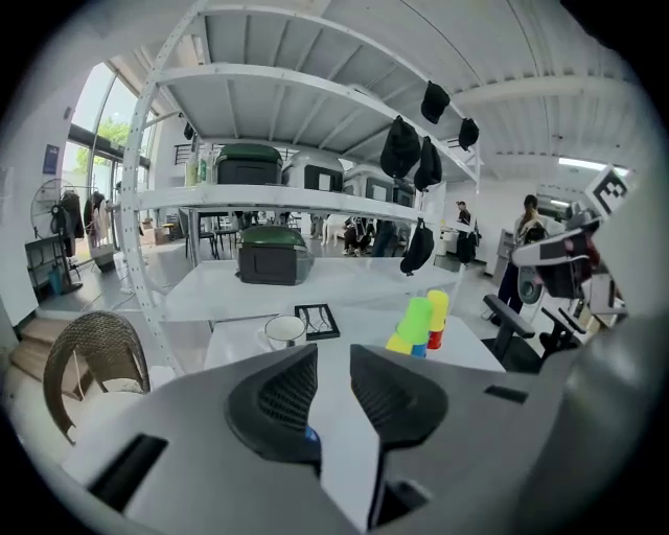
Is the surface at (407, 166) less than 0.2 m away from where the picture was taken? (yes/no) No.
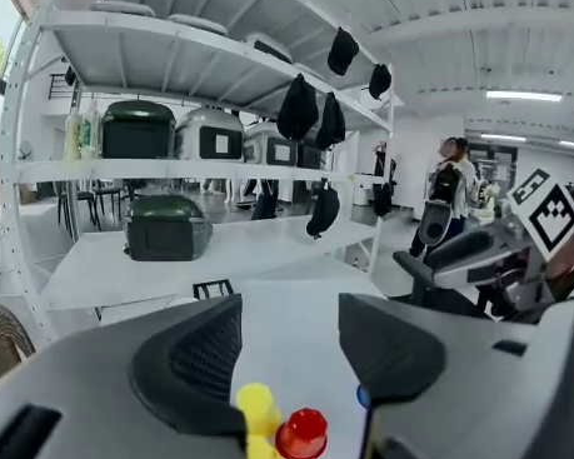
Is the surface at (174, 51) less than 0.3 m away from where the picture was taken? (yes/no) No.
